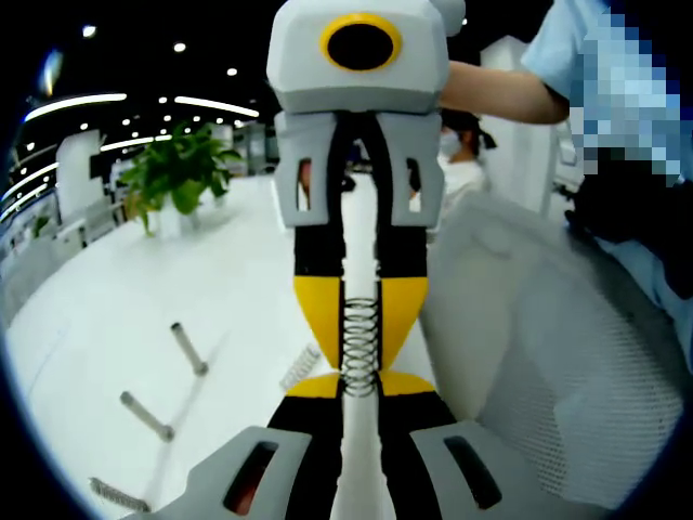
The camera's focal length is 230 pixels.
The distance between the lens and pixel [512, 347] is 6 in.
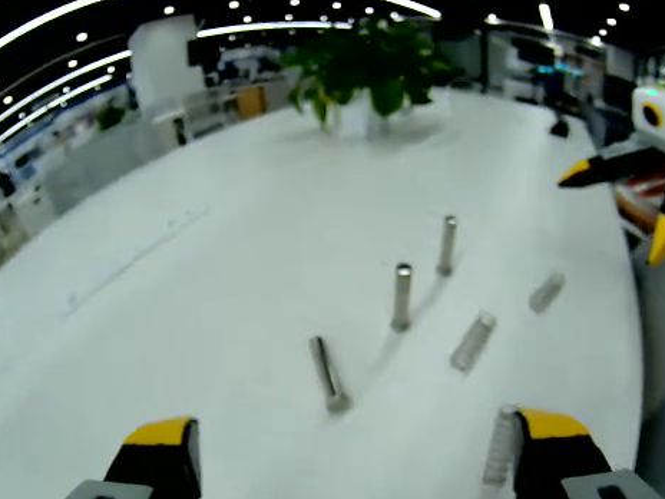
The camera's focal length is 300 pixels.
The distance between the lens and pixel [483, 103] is 44 in.
